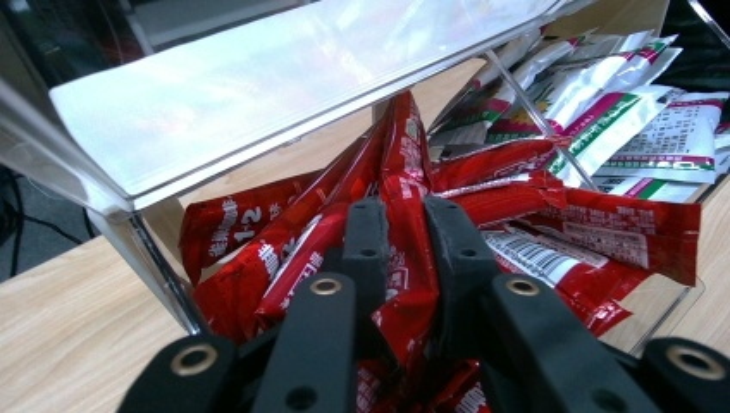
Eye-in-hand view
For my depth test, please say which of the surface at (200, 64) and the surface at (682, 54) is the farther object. surface at (682, 54)
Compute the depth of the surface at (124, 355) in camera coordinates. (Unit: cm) 30.7
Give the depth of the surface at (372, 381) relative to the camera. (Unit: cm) 7.5
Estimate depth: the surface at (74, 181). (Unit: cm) 7.7
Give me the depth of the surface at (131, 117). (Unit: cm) 9.5
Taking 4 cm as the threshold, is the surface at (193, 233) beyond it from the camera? yes
